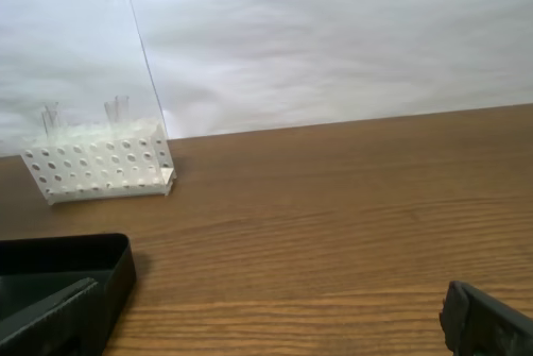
the black tray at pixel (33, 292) horizontal side vs hand: left
the black tray camera range: 34.5 centimetres
